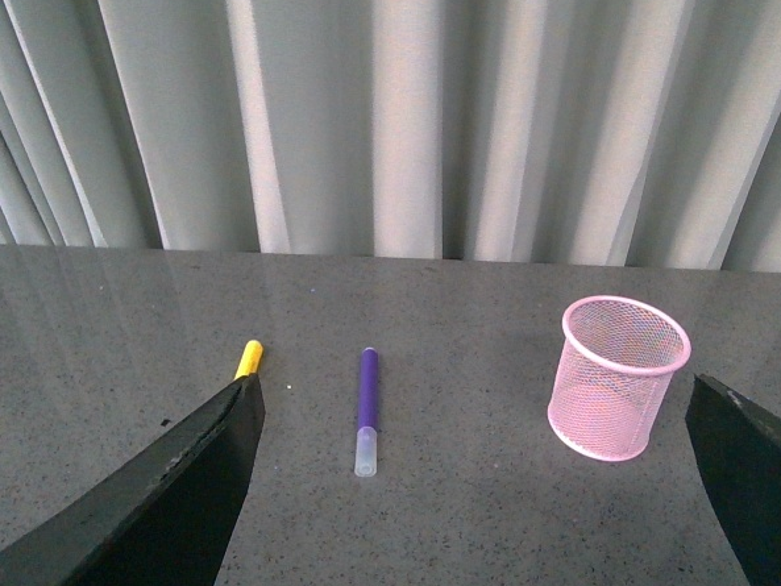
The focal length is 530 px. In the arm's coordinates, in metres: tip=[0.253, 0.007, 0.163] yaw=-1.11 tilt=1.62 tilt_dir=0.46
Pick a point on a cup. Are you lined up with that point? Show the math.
Cup: pixel (619, 377)
Where the gripper would land if it went straight down: below the image
Error right in the image ≈ 0.129 m
Error up in the image ≈ 0.203 m
Image right, in the arm's axes = (cos(yaw), sin(yaw)) = (cos(-1.11), sin(-1.11)) = (0.445, -0.896)
Image up, in the arm's axes = (-sin(yaw), cos(yaw)) = (0.896, 0.445)
Move = error right * image right + error up * image up = 0.129 * (0.445, -0.896) + 0.203 * (0.896, 0.445) = (0.239, -0.025) m
Goal = tip + move = (0.253, 0.007) + (0.239, -0.025) = (0.492, -0.018) m
Length of the move = sqrt(0.239^2 + (-0.025)^2) = 0.240 m
Lined up (within 0.02 m)? 0.240 >= 0.02, so no
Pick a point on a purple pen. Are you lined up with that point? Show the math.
Purple pen: pixel (366, 411)
Where the gripper would land if it went straight down: below the image
Error right in the image ≈ -0.046 m
Error up in the image ≈ 0.251 m
Image right, in the arm's axes = (cos(yaw), sin(yaw)) = (cos(-1.11), sin(-1.11)) = (0.445, -0.896)
Image up, in the arm's axes = (-sin(yaw), cos(yaw)) = (0.896, 0.445)
Move = error right * image right + error up * image up = -0.046 * (0.445, -0.896) + 0.251 * (0.896, 0.445) = (0.204, 0.153) m
Goal = tip + move = (0.253, 0.007) + (0.204, 0.153) = (0.457, 0.160) m
Length of the move = sqrt(0.204^2 + 0.153^2) = 0.255 m
Lined up (within 0.02 m)? 0.255 >= 0.02, so no
